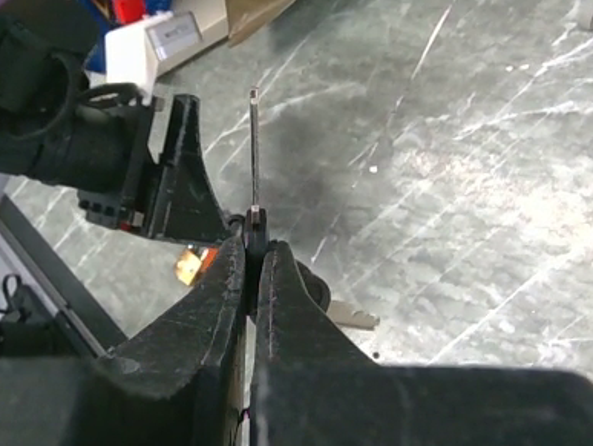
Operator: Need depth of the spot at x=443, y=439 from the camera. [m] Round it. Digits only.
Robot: 0.03
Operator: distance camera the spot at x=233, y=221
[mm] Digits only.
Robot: 535
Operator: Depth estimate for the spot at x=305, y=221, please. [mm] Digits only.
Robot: 496
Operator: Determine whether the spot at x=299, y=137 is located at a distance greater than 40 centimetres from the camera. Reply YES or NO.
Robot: YES
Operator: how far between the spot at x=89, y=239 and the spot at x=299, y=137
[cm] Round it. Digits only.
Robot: 29
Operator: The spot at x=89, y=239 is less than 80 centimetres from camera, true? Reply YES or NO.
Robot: YES
